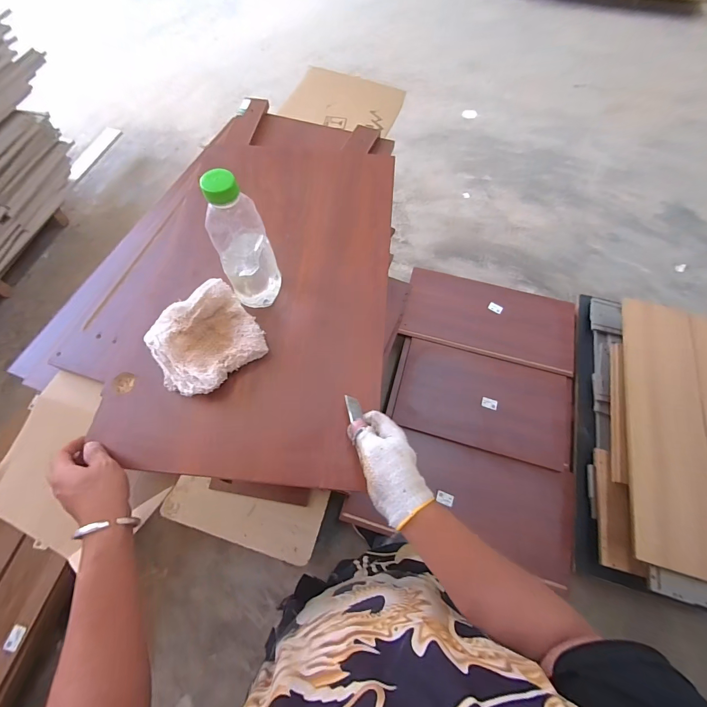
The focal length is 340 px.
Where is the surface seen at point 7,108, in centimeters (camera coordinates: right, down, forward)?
(-150.3, -106.6, 148.1)

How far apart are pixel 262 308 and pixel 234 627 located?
125.5 cm

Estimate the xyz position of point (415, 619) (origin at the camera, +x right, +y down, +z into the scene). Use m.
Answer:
(0.063, 0.270, 0.346)

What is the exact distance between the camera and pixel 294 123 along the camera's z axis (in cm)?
79.3

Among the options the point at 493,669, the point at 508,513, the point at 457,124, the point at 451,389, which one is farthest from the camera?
the point at 457,124

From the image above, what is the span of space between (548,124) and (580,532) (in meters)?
2.058

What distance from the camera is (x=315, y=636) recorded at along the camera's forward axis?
15.09 inches

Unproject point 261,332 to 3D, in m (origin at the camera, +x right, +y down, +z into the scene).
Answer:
(-0.143, -0.032, 0.530)

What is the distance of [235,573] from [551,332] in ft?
5.419

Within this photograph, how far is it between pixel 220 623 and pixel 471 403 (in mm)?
1246

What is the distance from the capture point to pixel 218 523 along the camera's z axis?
1.227 metres

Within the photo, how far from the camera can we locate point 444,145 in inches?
78.80

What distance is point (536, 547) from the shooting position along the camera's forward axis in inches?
46.53

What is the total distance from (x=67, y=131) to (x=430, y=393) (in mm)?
2456

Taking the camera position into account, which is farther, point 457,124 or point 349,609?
point 457,124

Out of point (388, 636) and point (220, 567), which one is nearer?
point (388, 636)

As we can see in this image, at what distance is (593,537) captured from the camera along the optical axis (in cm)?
117.6

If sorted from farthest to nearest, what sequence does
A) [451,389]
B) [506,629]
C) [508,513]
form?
[451,389] > [508,513] > [506,629]

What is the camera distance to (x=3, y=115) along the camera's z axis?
148.1 cm

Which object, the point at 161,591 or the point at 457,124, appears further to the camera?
the point at 457,124

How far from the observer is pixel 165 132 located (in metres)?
2.187

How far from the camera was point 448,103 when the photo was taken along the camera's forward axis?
2.265 m

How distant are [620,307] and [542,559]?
1.045m
